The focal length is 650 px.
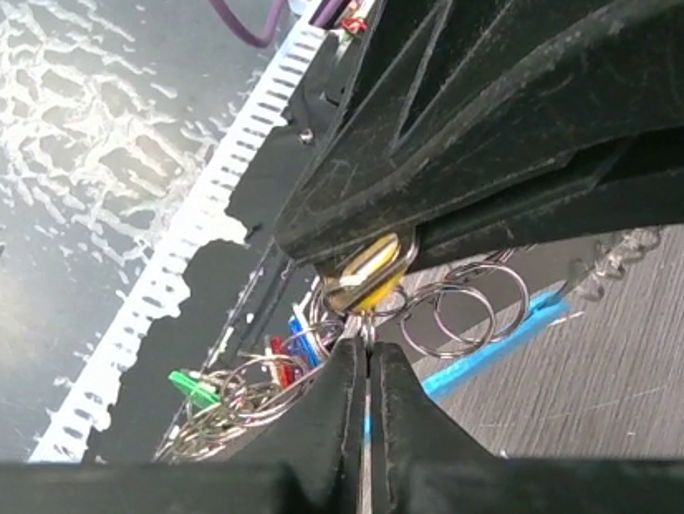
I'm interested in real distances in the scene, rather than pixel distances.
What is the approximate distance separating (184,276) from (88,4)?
0.241 meters

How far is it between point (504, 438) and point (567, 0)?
0.304 meters

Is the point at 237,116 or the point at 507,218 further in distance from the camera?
the point at 237,116

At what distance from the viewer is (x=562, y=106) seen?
0.269ft

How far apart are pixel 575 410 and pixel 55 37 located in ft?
1.463

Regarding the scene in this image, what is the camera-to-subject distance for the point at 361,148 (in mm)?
125

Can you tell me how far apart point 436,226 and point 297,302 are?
0.958 ft

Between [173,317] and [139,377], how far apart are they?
4.0cm

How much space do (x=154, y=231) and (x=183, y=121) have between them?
0.083 m

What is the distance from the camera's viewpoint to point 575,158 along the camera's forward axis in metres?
0.096

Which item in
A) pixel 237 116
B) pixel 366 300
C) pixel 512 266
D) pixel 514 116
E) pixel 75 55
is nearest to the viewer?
pixel 514 116

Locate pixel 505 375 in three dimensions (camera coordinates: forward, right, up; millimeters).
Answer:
(371, 95, -69)

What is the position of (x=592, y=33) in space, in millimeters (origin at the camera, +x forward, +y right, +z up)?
(71, 28, 24)

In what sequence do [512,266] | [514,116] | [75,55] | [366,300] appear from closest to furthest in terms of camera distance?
[514,116] → [366,300] → [512,266] → [75,55]

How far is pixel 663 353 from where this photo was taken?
1.203ft

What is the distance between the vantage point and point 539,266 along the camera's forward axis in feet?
1.288

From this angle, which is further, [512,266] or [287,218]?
[512,266]

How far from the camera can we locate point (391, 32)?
127mm

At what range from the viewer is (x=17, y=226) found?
43.8cm

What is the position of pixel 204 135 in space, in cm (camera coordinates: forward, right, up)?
(45.1, -9.3, 8.2)

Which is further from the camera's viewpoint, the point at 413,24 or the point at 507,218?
the point at 413,24

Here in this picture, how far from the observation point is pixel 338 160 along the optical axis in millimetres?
130

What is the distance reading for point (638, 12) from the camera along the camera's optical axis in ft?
0.214
